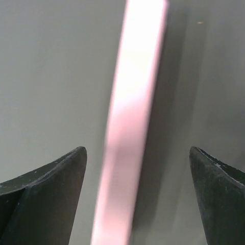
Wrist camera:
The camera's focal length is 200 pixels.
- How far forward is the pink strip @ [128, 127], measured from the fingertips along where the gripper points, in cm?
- Approximately 1.0 centimetres.
